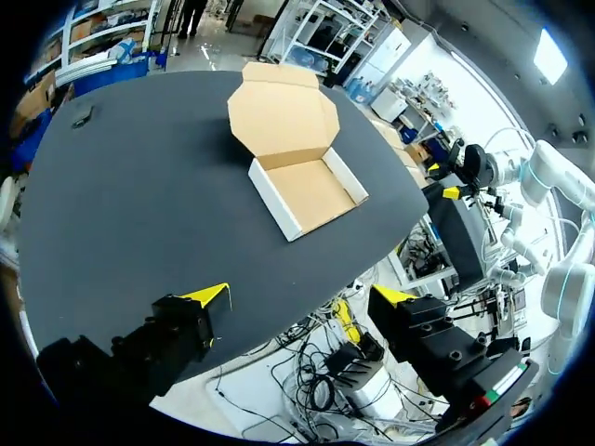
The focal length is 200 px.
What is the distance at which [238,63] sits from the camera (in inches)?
84.16

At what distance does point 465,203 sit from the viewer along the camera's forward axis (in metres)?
1.151

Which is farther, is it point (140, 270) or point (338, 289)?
point (338, 289)

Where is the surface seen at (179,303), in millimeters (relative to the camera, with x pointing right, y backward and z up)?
(-53, -69, -38)

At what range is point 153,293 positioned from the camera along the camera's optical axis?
0.589ft

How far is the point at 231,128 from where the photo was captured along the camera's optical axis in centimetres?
26.0

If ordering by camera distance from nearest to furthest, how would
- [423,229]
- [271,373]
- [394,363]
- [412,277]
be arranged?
1. [271,373]
2. [394,363]
3. [412,277]
4. [423,229]

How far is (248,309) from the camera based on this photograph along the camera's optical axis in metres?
0.229

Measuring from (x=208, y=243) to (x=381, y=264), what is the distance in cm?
152.6

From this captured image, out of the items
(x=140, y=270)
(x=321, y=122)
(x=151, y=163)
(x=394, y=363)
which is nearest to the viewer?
(x=140, y=270)

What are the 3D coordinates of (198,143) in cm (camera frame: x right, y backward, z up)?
(-18.5, -30.9, 13.7)

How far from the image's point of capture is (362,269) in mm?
347

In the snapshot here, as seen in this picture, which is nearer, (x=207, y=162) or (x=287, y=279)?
(x=287, y=279)

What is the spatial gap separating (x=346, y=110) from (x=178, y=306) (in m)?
0.829

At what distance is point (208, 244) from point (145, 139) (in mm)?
242

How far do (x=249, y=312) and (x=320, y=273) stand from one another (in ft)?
0.420

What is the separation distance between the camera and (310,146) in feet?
1.225

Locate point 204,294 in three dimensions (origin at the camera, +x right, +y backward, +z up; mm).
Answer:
(-47, -85, -38)

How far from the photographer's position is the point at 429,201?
1.042 metres

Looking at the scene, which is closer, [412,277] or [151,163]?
[151,163]

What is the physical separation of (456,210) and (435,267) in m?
0.793

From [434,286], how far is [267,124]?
1788 millimetres

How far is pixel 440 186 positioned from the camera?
97.3 cm
